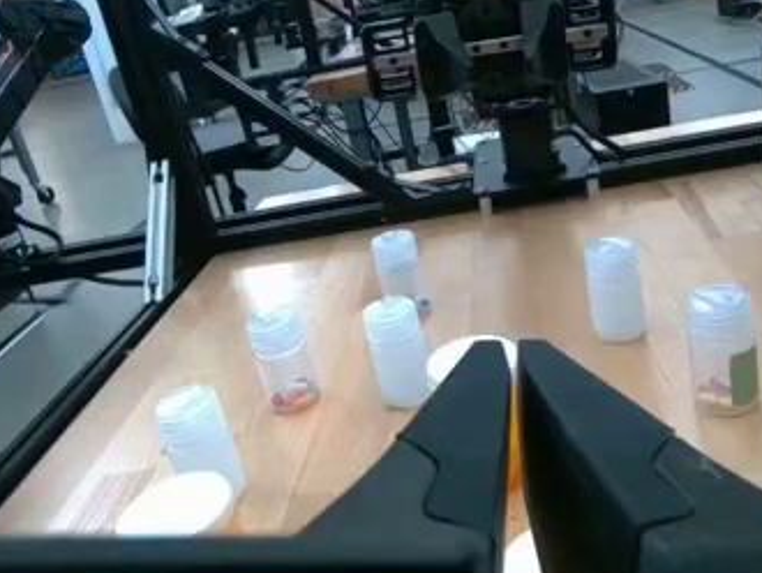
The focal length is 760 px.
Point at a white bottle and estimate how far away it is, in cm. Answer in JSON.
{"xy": [195, 433], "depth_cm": 38.3}
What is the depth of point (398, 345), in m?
0.439
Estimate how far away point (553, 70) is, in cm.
55.3
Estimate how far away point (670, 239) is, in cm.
60.9
